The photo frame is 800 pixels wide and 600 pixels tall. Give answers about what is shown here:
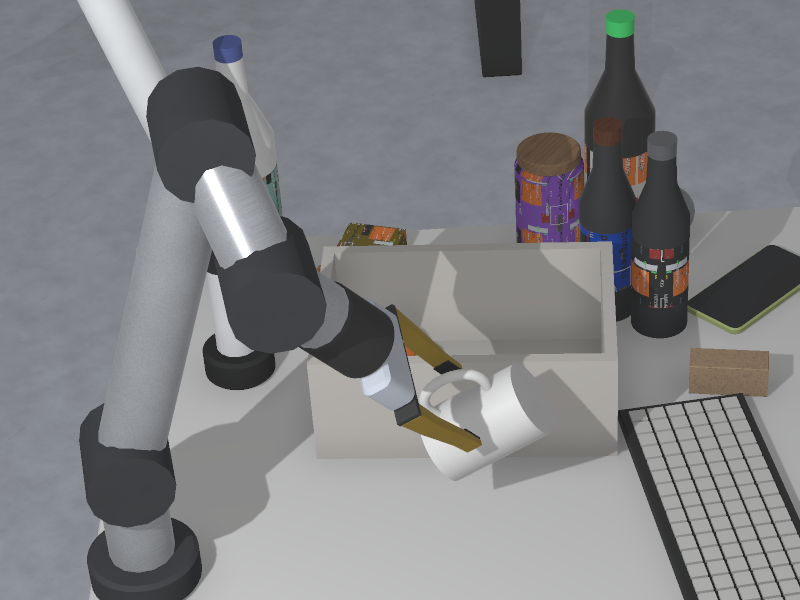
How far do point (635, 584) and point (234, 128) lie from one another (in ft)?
1.947

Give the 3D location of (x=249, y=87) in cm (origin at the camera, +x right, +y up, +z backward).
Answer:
(-32.6, 46.1, -458.6)

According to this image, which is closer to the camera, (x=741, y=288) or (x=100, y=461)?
(x=100, y=461)

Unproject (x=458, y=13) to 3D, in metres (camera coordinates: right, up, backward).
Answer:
(0.133, 0.650, -4.799)

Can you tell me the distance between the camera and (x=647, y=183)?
216.1cm

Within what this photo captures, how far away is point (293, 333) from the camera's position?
1712 millimetres

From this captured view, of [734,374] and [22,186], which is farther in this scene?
[22,186]

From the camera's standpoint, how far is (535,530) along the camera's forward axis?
2018mm

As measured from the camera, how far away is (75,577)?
3374 millimetres

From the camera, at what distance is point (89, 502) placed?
187.5cm

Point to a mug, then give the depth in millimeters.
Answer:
[489,415], 1945 millimeters

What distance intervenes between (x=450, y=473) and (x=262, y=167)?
46.0cm

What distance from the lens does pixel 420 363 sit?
204.2 cm

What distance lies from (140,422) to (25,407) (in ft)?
6.340

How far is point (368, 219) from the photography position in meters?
4.148

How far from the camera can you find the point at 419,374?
2050 millimetres

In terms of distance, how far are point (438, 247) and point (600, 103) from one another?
235 millimetres

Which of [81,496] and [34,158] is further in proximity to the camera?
[34,158]

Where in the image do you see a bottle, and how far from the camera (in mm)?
[610, 207], 2191 mm
